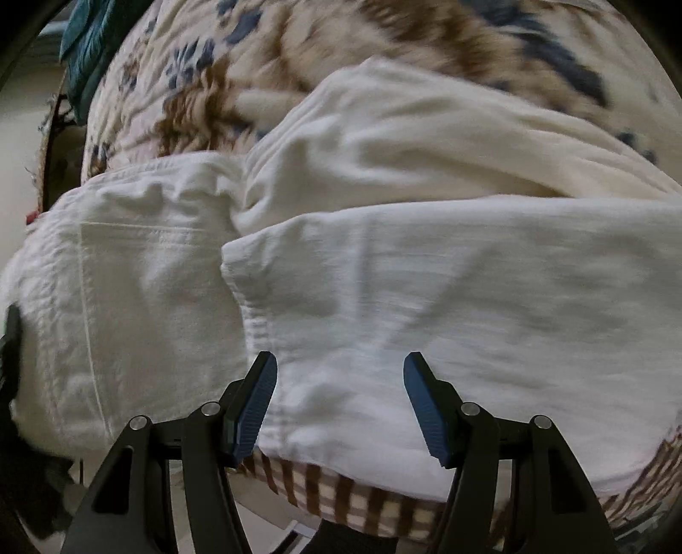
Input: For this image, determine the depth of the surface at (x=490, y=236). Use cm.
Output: 12.3 cm
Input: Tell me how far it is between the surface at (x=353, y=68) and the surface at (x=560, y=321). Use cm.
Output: 21.0 cm
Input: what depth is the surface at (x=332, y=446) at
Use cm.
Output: 20.4 cm
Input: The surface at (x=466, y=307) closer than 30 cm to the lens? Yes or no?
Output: yes
